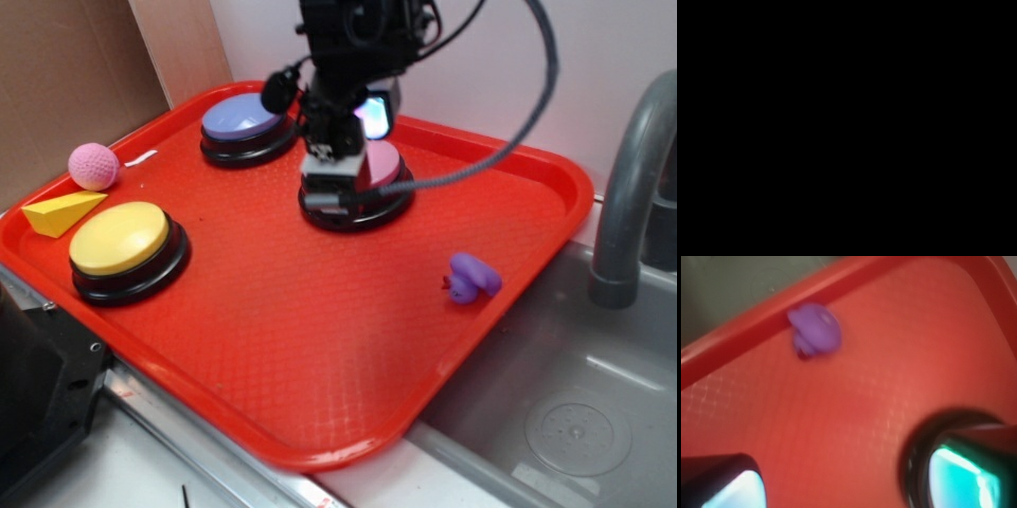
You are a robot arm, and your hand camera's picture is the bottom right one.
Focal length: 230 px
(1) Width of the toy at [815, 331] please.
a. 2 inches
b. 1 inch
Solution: b
